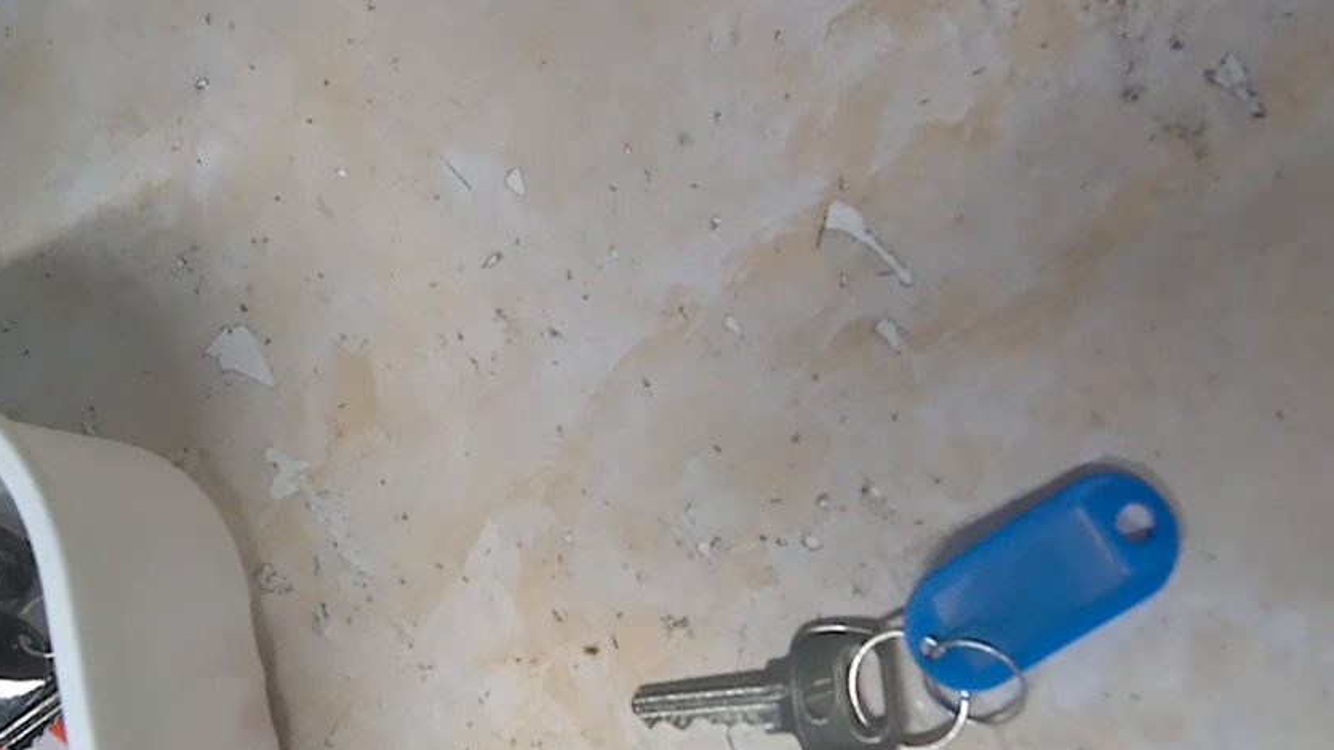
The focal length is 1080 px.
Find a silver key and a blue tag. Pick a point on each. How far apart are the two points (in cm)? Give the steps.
Silver key: at (790, 694), depth: about 20.3 cm
Blue tag: at (1078, 562), depth: about 18.4 cm
Gap in the image plane: about 5.1 cm
Depth gap = 20.3 - 18.4 = 1.9 cm
Straight-line distance = sqrt(gap in the image plane^2 + depth gap^2) = sqrt(5.1^2 + 1.9^2) = 5.4 cm
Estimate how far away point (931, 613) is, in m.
0.189
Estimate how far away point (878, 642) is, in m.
0.197
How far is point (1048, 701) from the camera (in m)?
0.189
